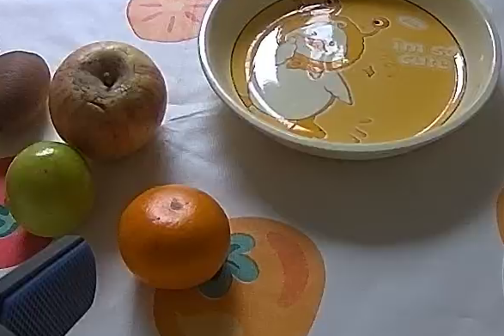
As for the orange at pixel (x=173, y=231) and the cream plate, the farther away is the cream plate.
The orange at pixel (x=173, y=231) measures 5.6 centimetres across.
